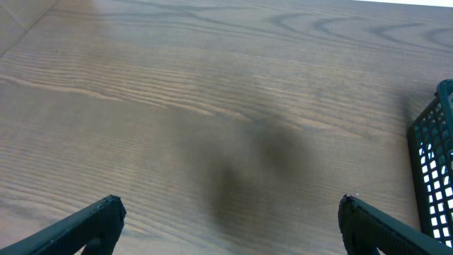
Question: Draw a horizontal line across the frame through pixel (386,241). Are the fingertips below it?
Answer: No

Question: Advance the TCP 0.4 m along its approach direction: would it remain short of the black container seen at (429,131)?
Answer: No

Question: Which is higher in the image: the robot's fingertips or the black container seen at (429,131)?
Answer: The black container seen at (429,131)

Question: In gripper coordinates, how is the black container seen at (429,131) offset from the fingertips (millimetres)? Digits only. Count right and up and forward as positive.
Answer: [+243, -52, +174]

